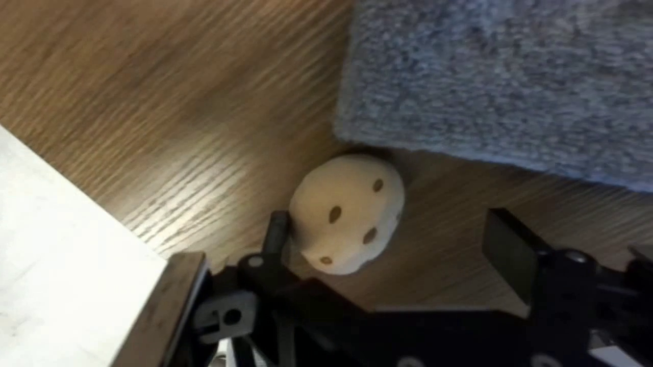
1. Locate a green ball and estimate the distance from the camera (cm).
There isn't a green ball in this view.
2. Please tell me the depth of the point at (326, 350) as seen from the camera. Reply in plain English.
The z-distance from the camera to the point at (326, 350) is 7.9 centimeters.
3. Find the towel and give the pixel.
(489, 86)
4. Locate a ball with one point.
(351, 213)
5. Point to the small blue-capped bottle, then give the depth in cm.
The camera can't see the small blue-capped bottle from here.
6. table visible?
Yes.
